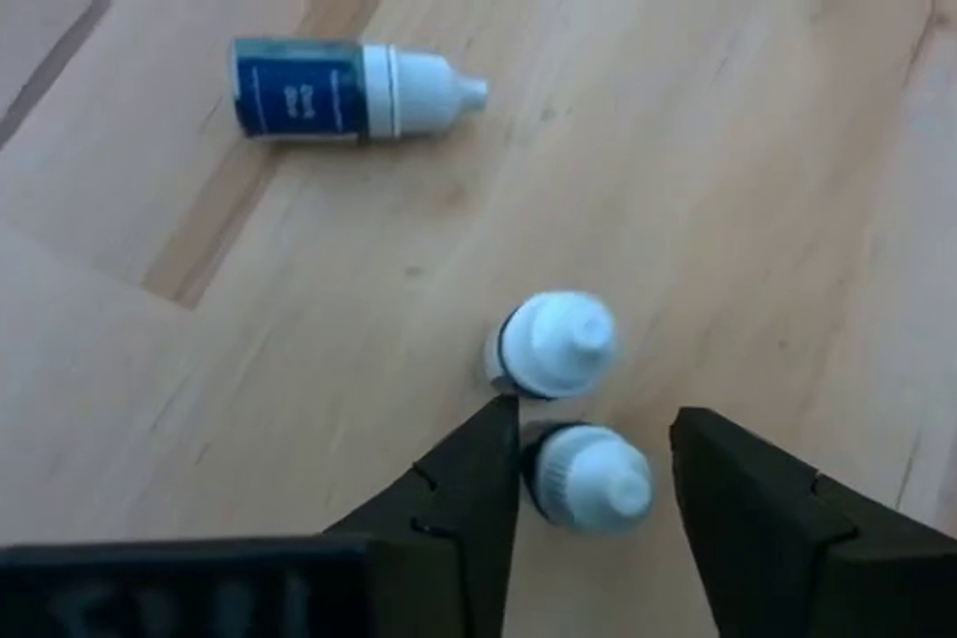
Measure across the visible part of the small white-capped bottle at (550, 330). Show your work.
Actual span ≈ 1.7 cm
Edge pixels: (550, 293), (550, 397)
Span in the image = 397 − 293 = 104 px
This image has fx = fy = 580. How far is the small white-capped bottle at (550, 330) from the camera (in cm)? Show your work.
Distance = focal length × actual span ÷ span in the image = 580 × 1.7 ÷ 104 = 9.5 cm
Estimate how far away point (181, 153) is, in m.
0.115
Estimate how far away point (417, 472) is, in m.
0.073
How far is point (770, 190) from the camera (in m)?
0.147
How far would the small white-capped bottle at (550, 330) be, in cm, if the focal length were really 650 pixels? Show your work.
Distance = focal length × actual span ÷ span in the image = 650 × 1.7 ÷ 104 = 10.6 cm
